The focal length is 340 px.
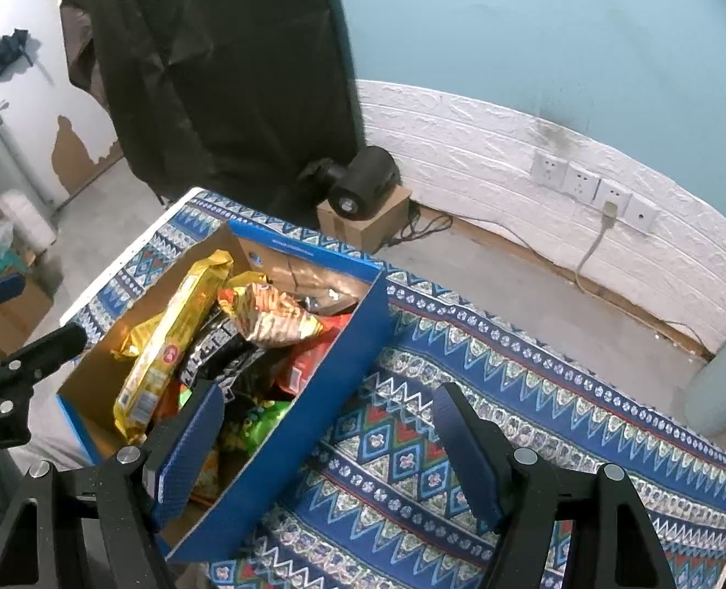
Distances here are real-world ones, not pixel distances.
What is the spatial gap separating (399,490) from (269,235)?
0.975ft

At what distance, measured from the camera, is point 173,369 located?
11.18 inches

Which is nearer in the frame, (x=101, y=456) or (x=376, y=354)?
(x=101, y=456)

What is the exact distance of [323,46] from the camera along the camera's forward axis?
0.649 metres

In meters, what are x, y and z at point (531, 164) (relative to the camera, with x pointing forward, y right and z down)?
(0.697, 0.409, -0.308)

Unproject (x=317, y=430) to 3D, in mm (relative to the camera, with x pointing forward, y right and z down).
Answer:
(297, -40, 128)

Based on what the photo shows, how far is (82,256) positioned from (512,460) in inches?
70.14

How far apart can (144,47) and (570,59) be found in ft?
2.631

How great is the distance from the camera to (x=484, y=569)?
0.227 meters

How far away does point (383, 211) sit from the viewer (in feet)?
2.998

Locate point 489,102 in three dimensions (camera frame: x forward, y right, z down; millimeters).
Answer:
(647, 299, -437)

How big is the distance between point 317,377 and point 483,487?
0.188m

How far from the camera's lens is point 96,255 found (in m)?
1.179

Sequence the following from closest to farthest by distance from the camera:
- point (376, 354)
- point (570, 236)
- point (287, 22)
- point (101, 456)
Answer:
point (101, 456)
point (376, 354)
point (287, 22)
point (570, 236)

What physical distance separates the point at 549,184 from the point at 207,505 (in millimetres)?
887

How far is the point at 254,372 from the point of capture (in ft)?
0.847

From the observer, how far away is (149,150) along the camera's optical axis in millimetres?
617

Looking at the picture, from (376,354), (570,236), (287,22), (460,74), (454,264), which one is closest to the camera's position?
(376,354)

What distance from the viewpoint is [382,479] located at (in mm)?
280

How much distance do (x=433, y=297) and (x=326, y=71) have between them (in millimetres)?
655

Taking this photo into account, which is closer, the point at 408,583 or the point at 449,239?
the point at 408,583

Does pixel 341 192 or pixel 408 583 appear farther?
pixel 341 192

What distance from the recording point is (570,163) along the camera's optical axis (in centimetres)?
62.5
